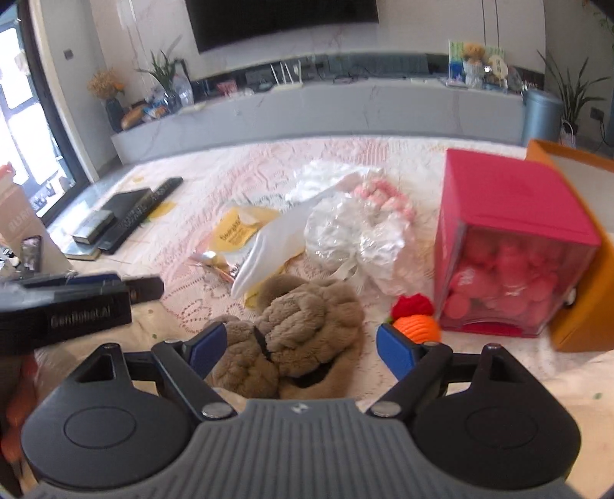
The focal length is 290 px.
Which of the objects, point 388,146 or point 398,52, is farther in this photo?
point 398,52

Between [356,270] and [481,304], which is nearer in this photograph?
[481,304]

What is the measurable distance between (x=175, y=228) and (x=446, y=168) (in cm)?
37.1

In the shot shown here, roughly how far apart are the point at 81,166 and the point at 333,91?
2207 mm

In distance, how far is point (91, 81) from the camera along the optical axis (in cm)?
152.4

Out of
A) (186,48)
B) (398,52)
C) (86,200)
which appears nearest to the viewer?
(398,52)

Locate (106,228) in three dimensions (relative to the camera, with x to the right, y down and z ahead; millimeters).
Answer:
(-362, -56, 440)

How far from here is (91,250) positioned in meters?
0.400

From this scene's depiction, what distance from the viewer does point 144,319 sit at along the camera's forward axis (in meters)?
0.219

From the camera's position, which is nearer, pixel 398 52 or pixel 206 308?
pixel 206 308

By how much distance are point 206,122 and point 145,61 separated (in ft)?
2.868

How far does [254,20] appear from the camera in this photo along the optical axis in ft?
4.250

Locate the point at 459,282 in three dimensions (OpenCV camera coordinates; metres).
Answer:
(0.114, 0.017, 0.189)

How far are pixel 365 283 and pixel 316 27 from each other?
1.800 m

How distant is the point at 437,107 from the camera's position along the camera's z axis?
4.388 ft

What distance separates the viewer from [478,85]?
1228 mm

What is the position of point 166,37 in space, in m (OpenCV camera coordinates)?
(-1.006, -1.620, 1.466)

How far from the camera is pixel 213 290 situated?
30.3 cm

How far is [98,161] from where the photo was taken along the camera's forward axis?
6.594ft

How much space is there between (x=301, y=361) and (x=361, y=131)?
1645mm

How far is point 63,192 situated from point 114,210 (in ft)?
7.400

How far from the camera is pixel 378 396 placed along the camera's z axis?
7.68 inches

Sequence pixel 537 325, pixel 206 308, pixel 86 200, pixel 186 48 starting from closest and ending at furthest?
1. pixel 537 325
2. pixel 206 308
3. pixel 186 48
4. pixel 86 200
